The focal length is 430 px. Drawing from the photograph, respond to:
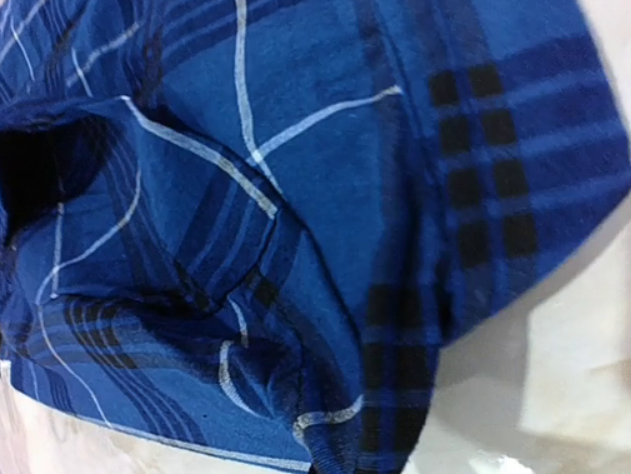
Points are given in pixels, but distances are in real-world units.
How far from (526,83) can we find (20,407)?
511mm

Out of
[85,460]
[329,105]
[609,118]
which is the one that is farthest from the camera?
[85,460]

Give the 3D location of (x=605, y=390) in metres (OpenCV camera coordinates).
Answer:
(0.072, 0.039, 0.084)

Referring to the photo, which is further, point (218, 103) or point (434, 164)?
point (218, 103)

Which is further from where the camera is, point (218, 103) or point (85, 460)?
point (85, 460)

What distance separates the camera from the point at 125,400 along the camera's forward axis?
0.147 metres

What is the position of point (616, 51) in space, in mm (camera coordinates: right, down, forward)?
(73, -46, 79)

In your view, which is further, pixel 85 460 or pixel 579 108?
pixel 85 460

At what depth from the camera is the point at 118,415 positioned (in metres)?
0.159

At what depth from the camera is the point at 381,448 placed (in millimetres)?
81

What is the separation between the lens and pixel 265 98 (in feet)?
0.355

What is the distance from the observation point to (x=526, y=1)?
7.4 centimetres

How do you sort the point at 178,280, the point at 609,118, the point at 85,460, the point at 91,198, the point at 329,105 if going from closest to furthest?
the point at 609,118 < the point at 329,105 < the point at 178,280 < the point at 91,198 < the point at 85,460

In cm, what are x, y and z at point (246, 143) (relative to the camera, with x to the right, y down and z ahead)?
(-1.9, -2.5, 11.3)

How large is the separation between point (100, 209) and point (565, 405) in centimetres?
18.6

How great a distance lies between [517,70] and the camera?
0.078 m

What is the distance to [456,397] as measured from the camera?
0.107 meters

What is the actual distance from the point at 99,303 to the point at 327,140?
106 millimetres

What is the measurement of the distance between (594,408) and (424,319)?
0.173 feet

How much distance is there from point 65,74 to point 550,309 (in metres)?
0.266

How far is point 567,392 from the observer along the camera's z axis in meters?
0.090

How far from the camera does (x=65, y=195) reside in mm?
190
